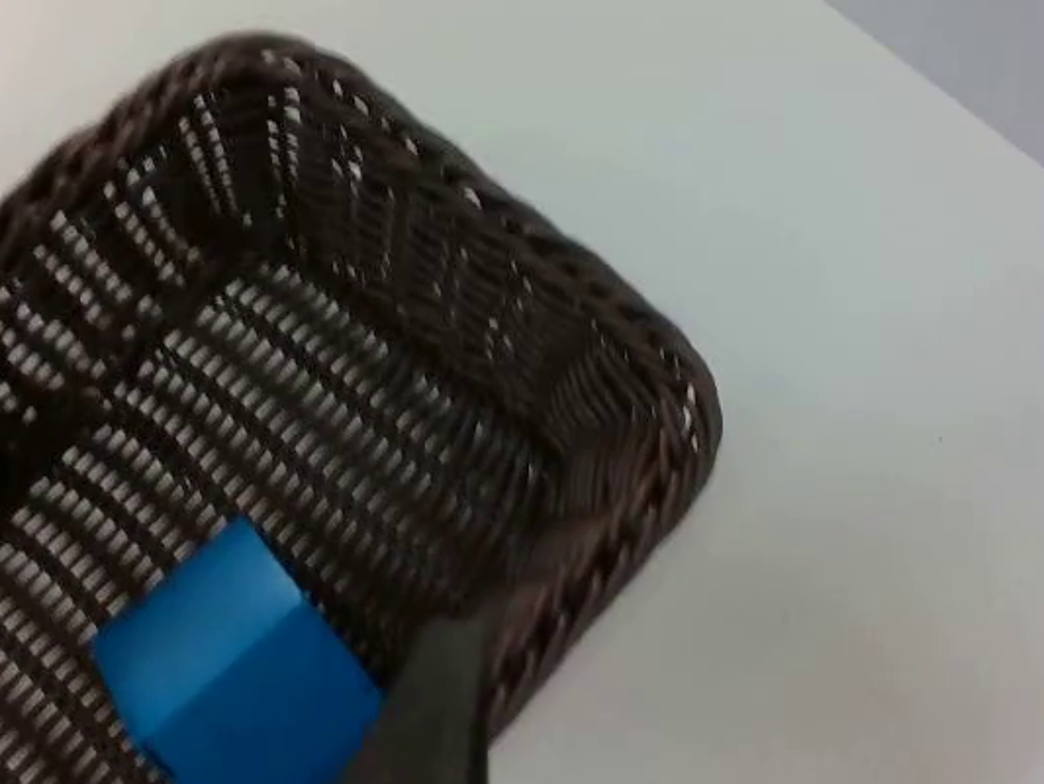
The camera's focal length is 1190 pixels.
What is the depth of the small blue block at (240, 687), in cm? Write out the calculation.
Real span ~ 5.5 cm
Edges: (153, 758), (324, 620)
Apparent span = sqrt((324 - 153)**2 + (758 - 620)**2) = 220 px
Depth = focal length * real span / apparent span = 1190 * 5.5 / 220 = 29.8 cm
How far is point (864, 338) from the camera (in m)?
0.55
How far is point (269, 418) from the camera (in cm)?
47.8
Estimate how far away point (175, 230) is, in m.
0.47
